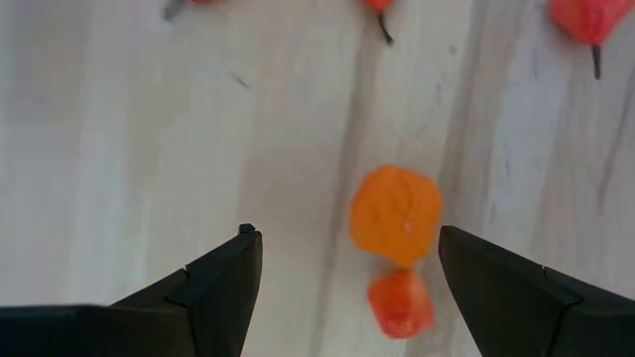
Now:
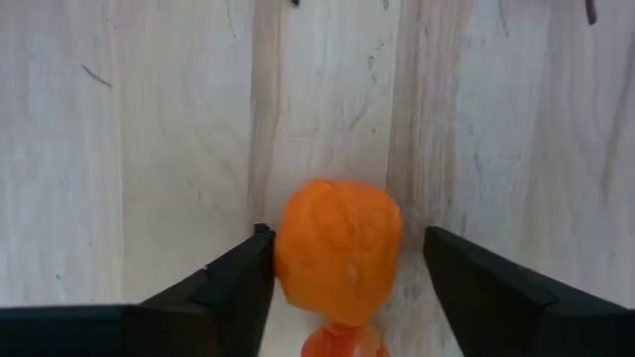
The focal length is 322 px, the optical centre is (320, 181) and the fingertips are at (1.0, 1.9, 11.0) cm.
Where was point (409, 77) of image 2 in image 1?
[464, 102]
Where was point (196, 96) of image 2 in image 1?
[310, 101]
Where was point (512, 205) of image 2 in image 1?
[530, 201]
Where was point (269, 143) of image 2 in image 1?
[358, 141]
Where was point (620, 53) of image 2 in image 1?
[617, 101]
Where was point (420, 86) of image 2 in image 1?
[471, 110]
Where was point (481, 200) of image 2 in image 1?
[508, 194]
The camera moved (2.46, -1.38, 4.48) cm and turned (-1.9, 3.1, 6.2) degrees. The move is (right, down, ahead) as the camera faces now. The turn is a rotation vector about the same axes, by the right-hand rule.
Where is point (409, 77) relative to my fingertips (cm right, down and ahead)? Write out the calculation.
In image 1: (464, 102)
Lens distortion: small
Without the rotation = (464, 102) rotated by (1.9, -3.1, -6.2) degrees = (435, 78)
Shift in x = 435 − 409 = 26 px
Pixels from centre = 435 − 320 = 115 px
Depth = (focal length × move right − pixels from centre × move ahead) / shift = (322 × 2.46 − 115 × 4.48) / 26 = (792.12 − 515.2) / 26 = 276.92 / 26 = 10.7 cm
Right of the camera = (x − centre x) × depth / focal length = (409 − 320) × 10.7 / 322 = 3.0 cm
Down from the camera = (y − centre y) × depth / focal length = (77 − 181) × 10.7 / 322 = -3.5 cm
Offset = (right, down, depth) − fingertips = (3.0, -3.5, 10.7) − (1.0, 1.9, 11.0) = (2.0, -5.4, -0.3) cm
Between the fingers? no
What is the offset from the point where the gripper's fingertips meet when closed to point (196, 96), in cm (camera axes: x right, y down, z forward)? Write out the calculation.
In image 1: (310, 101)
Lens distortion: small
Without the rotation = (310, 101) rotated by (1.9, -3.1, -6.2) degrees = (283, 92)
Shift in x = 283 − 196 = 87 px
Pixels from centre = 283 − 320 = -37 px
Depth = (focal length × move right − pixels from centre × move ahead) / shift = (322 × 2.46 − (-37) × 4.48) / 87 = (792.12 − (-165.76)) / 87 = 957.88 / 87 = 11.0 cm
Right of the camera = (x − centre x) × depth / focal length = (196 − 320) × 11.0 / 322 = -4.2 cm
Down from the camera = (y − centre y) × depth / focal length = (96 − 181) × 11.0 / 322 = -2.9 cm
Offset = (right, down, depth) − fingertips = (-4.2, -2.9, 11.0) − (1.0, 1.9, 11.0) = (-5.2, -4.8, 0.0) cm
Between the fingers? no
